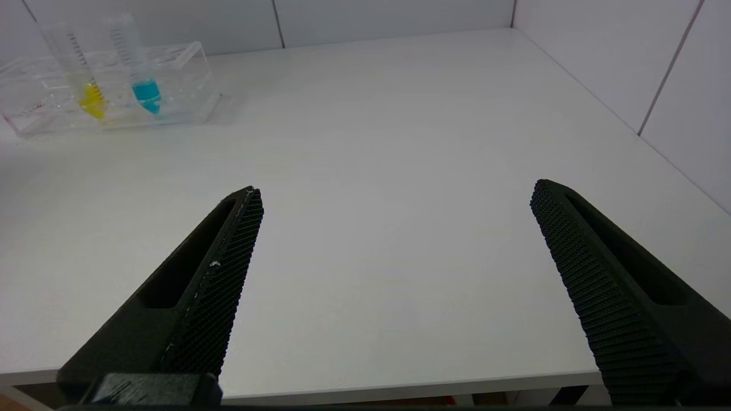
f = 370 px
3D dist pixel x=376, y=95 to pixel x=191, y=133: 249 millimetres
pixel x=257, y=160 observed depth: 419 millimetres
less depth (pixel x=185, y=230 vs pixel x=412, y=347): Pixel x=412, y=347
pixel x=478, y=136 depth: 421 millimetres
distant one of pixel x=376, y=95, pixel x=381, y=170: Pixel x=376, y=95
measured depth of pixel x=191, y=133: 477 millimetres
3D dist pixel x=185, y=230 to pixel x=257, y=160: 117 millimetres
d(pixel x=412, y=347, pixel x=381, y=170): 194 millimetres
